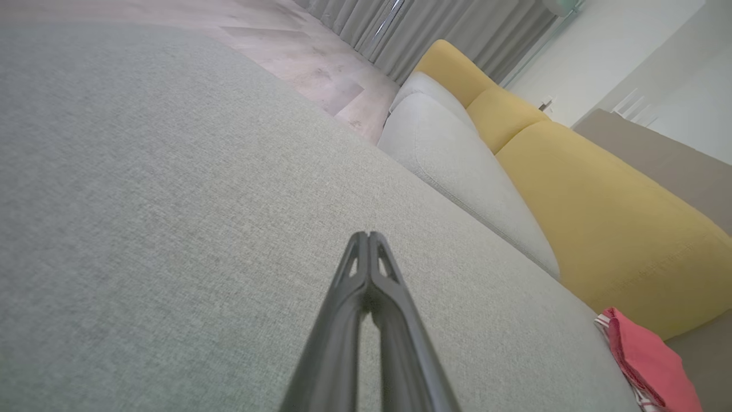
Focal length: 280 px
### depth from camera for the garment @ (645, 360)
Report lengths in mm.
roughly 392 mm

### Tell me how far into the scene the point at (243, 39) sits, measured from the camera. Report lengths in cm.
roughly 142.2 cm

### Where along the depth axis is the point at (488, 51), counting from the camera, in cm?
roughly 304.7 cm

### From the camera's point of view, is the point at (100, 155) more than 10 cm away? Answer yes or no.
yes

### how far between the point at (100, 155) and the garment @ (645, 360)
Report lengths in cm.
roughly 67.0 cm

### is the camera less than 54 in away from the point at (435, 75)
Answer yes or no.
no

